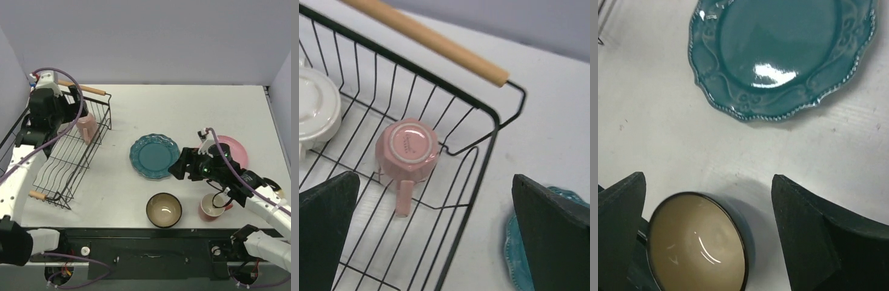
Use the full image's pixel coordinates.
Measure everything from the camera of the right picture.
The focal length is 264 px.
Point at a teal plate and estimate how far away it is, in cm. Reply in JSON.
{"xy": [782, 55], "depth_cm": 27.9}
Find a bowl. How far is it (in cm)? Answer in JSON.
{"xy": [698, 246], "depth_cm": 32.0}
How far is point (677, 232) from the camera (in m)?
0.309
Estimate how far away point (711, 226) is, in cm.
31.3
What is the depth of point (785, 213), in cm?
12.0
